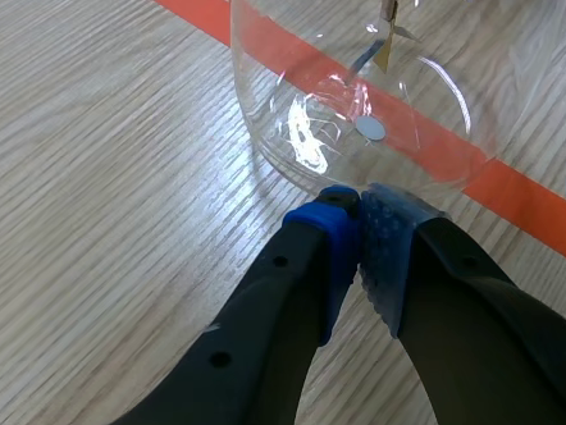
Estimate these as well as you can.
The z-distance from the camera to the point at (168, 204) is 174mm.
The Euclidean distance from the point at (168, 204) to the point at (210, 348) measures 110mm.
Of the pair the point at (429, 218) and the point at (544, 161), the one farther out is the point at (544, 161).
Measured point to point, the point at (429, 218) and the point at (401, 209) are 7mm apart.
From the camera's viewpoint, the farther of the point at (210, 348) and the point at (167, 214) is the point at (167, 214).
